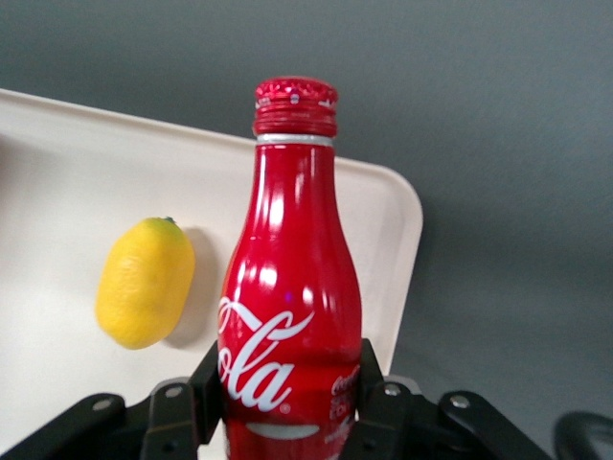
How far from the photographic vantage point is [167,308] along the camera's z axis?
209mm

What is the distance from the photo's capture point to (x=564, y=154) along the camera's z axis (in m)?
0.233

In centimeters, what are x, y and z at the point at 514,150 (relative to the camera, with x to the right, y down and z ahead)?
(13.2, -5.1, 23.6)

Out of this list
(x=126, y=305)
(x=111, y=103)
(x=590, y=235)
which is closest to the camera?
(x=126, y=305)

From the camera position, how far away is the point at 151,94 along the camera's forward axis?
260mm

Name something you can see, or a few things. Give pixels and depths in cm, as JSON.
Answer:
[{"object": "tray", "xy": [77, 163], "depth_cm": 26.2}, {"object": "bottle", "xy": [292, 287], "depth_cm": 10.8}]

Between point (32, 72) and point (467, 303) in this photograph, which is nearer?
point (467, 303)

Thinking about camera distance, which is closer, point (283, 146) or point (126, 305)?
point (283, 146)

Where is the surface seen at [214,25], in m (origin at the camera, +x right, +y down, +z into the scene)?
(-0.068, -0.145, 0.259)

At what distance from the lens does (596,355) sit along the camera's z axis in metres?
0.226

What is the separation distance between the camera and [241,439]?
0.391ft

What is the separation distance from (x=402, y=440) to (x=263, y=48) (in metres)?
0.251

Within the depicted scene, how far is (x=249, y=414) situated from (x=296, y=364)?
0.079 feet

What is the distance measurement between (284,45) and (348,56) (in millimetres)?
44

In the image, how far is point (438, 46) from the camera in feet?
0.800

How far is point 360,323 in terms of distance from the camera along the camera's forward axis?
0.124 metres

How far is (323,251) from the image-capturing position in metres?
0.112

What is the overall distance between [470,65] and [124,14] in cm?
24.7
